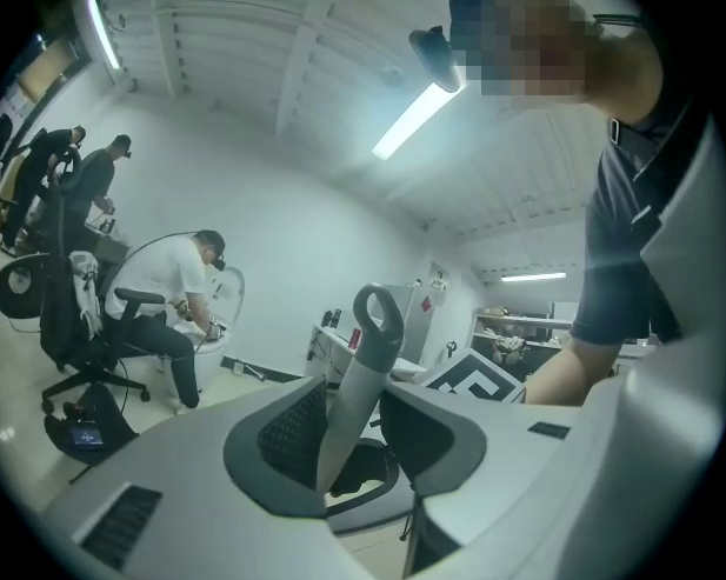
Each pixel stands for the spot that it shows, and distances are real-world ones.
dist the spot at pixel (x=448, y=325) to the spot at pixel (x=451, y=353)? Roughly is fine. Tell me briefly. The distance is about 0.5 metres.
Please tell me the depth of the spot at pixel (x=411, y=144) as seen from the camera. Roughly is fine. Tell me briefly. Somewhere near 1.6 metres.
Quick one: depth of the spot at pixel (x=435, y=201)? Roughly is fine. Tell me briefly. It's about 2.4 metres away.
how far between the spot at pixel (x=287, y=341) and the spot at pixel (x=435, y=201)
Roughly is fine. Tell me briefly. Approximately 2.7 metres.
